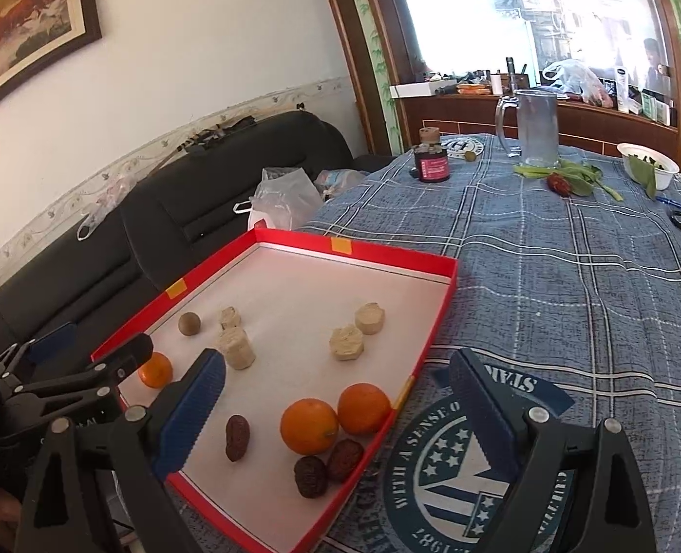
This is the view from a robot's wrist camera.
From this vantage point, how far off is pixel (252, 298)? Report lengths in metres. 0.294
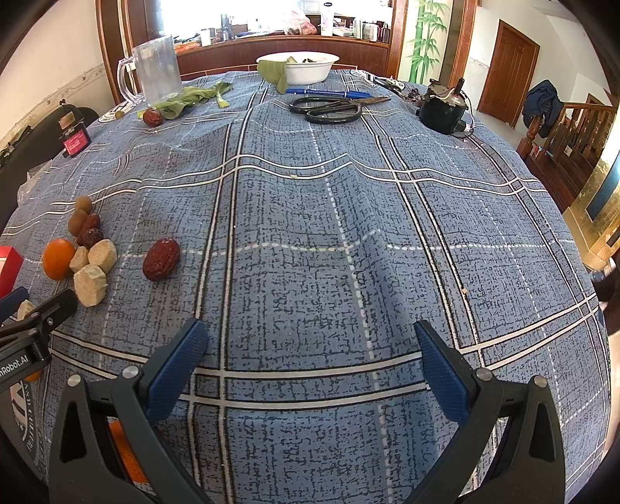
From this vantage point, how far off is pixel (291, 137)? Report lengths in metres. 0.217
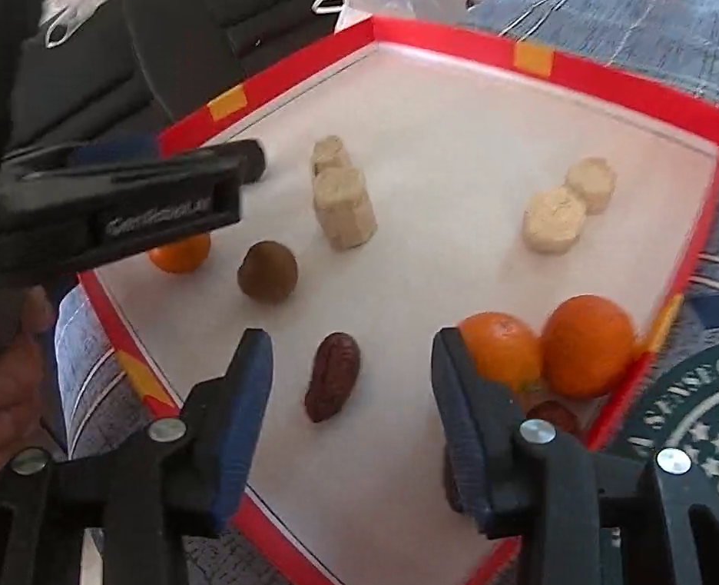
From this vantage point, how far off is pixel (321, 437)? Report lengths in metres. 0.152
